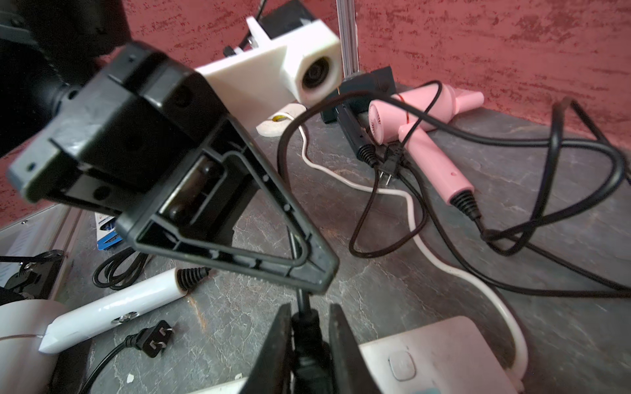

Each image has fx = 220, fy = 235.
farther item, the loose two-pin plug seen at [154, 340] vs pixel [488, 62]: pixel [488, 62]
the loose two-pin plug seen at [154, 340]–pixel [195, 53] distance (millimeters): 512
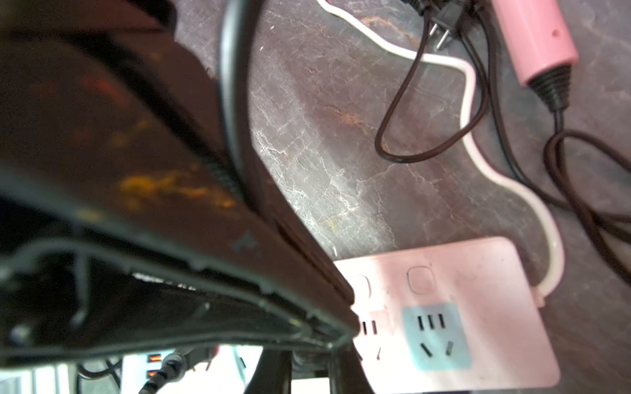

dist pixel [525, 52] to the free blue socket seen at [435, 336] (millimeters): 210
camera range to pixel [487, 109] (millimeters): 192
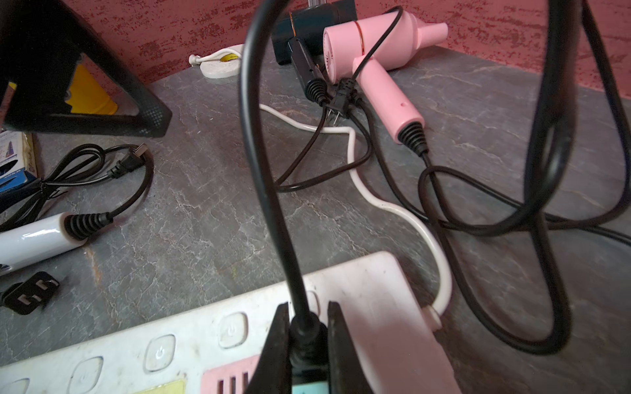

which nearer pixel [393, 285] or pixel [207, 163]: pixel [393, 285]
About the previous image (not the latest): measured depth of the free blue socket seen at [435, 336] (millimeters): 138
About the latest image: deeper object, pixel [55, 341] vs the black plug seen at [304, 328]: pixel [55, 341]
